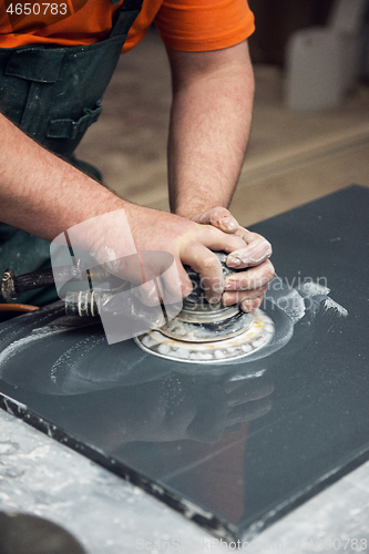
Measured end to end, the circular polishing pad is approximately 14.5 cm.
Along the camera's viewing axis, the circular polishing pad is 91.6 cm out.
